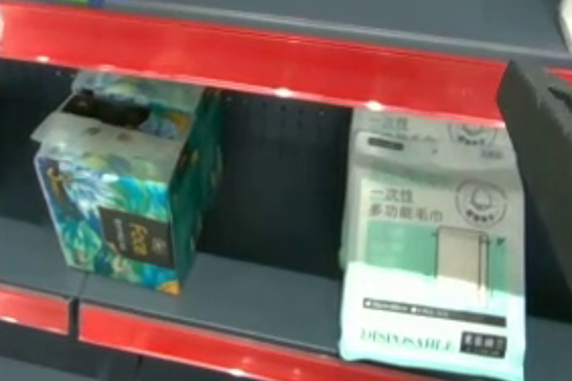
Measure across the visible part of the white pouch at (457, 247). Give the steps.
Actual size ≈ 16.8 cm
Edges: (342, 242), (524, 251)
Apparent size = sqrt((524 - 342)^2 + (251 - 242)^2) = 182 px
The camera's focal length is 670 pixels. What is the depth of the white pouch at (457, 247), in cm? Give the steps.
Depth = focal length * actual size / apparent size = 670 * 16.8 / 182 = 61.8 cm
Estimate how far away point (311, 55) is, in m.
0.39
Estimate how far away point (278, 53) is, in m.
0.39
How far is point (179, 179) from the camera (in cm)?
58.6
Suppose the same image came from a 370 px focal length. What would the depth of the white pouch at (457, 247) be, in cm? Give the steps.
Depth = focal length * actual size / apparent size = 370 * 16.8 / 182 = 34.2 cm
